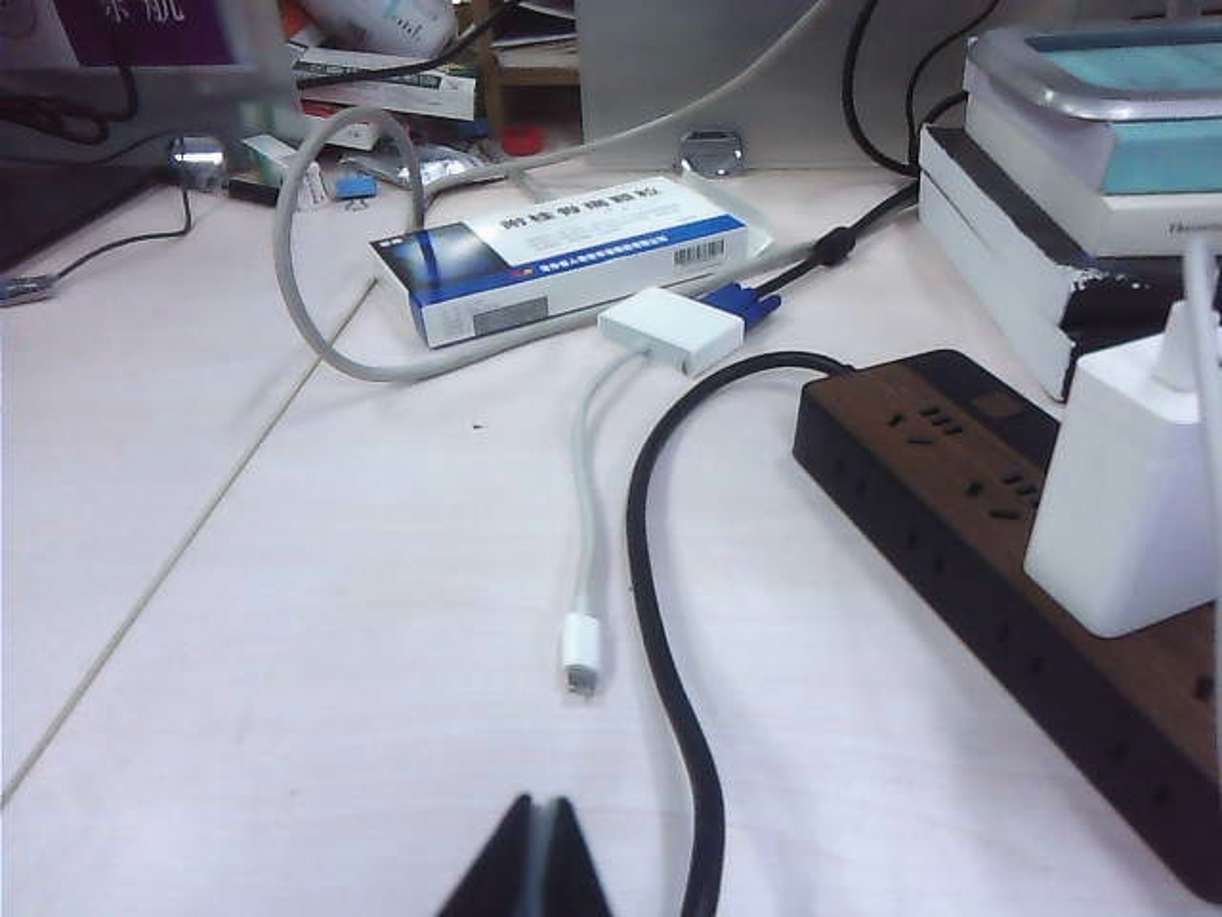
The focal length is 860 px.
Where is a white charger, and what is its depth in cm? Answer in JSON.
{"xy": [1127, 503], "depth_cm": 20.3}
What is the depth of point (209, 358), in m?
0.425
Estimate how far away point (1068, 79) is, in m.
0.381
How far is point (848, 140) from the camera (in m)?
0.579
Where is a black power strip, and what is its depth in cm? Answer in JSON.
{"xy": [955, 497], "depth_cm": 27.1}
